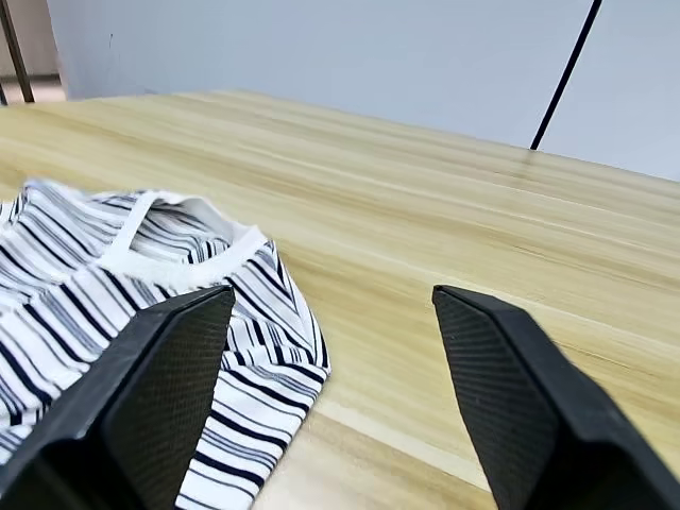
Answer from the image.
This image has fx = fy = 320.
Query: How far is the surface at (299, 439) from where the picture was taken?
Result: About 144 millimetres.
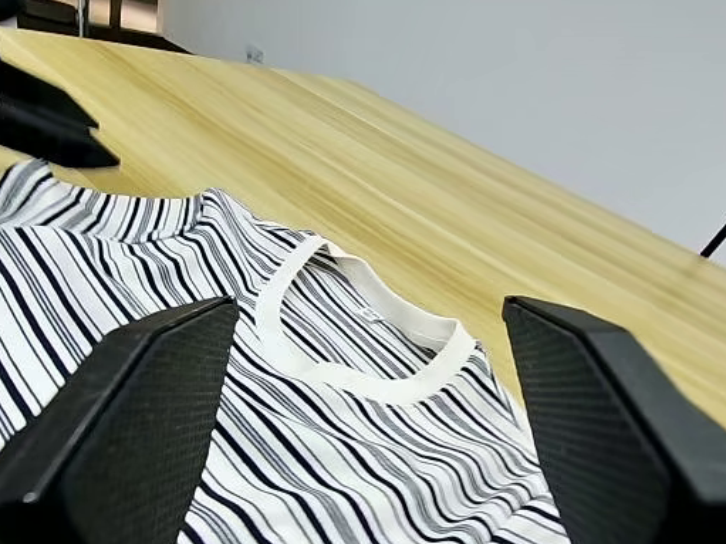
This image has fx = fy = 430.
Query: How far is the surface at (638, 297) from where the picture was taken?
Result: About 516 millimetres.
